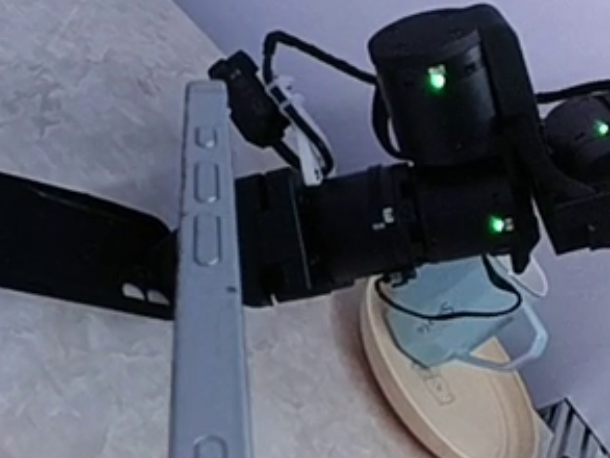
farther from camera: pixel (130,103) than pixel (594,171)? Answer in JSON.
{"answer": true}
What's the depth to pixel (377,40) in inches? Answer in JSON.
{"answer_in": 13.6}
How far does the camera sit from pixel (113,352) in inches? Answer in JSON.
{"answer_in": 14.5}
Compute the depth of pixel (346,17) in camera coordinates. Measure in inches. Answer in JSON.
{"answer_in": 30.3}
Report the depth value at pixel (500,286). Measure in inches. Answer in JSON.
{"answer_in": 20.3}
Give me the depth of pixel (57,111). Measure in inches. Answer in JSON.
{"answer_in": 19.0}
